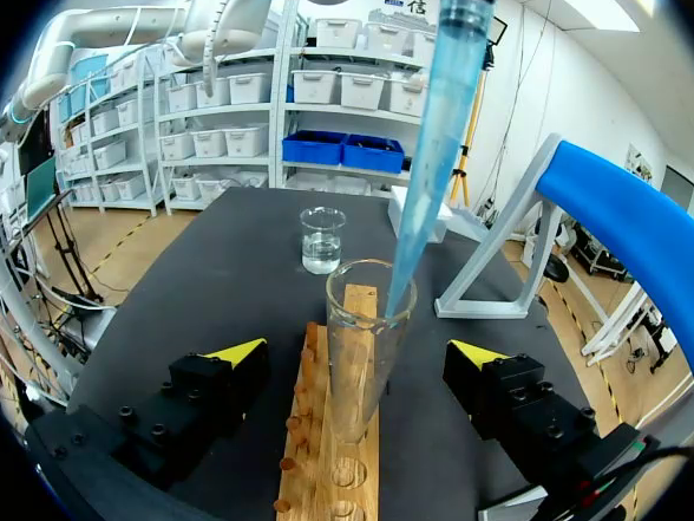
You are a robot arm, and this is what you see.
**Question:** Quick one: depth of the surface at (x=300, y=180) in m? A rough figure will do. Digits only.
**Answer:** 2.0

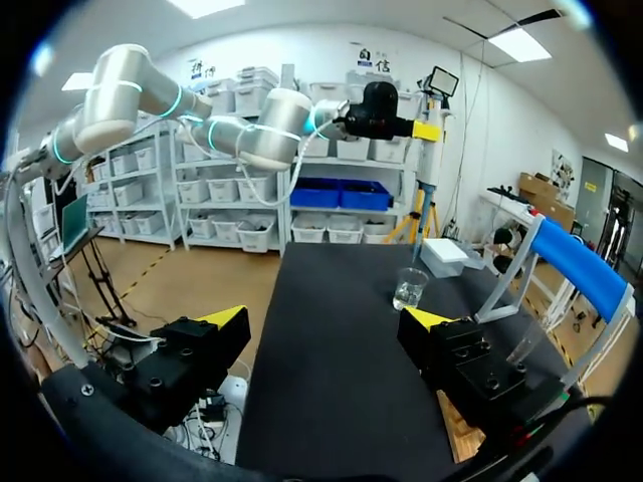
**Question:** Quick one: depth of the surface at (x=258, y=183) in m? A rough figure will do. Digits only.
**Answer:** 1.8

